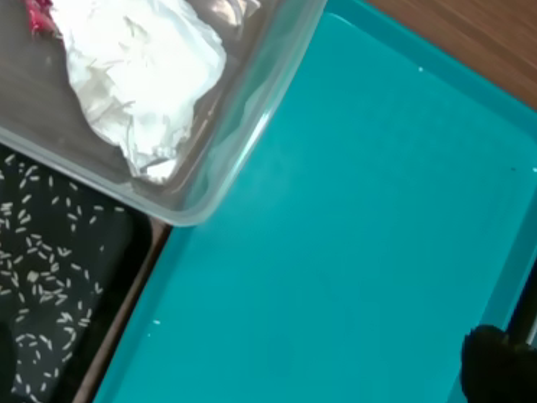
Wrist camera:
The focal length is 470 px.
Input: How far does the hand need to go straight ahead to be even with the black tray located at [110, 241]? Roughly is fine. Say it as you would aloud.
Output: Eight inches.
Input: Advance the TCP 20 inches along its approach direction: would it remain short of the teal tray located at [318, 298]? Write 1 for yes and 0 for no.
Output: 0
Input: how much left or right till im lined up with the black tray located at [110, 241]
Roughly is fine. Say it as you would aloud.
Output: Left four inches.
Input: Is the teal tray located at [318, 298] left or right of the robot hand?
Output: Right.
